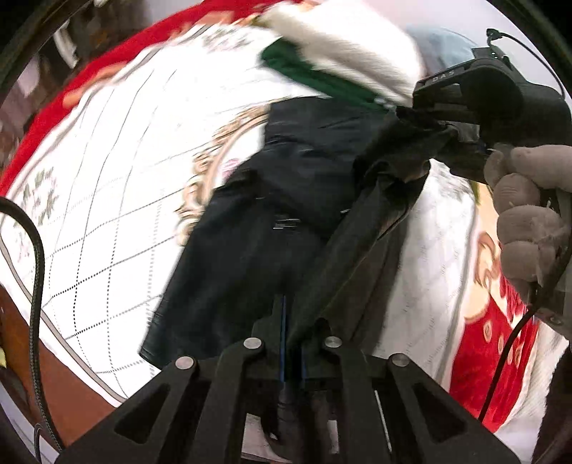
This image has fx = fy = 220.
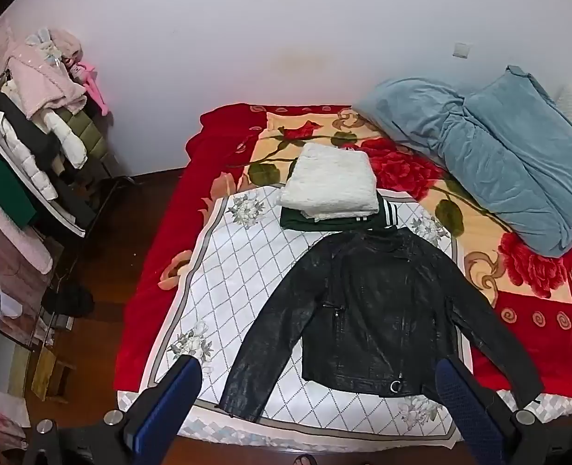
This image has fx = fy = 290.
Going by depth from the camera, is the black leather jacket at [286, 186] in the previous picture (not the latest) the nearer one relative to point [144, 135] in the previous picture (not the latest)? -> Yes.
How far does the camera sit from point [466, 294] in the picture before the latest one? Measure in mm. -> Roughly 312 mm.
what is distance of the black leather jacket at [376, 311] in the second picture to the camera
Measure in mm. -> Roughly 626 mm.
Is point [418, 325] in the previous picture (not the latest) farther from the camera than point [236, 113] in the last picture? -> No.
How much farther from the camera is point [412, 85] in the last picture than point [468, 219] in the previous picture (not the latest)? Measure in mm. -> 527 mm.
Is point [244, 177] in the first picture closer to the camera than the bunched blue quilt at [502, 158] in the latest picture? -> Yes.
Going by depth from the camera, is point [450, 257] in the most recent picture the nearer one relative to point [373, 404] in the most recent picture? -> No.
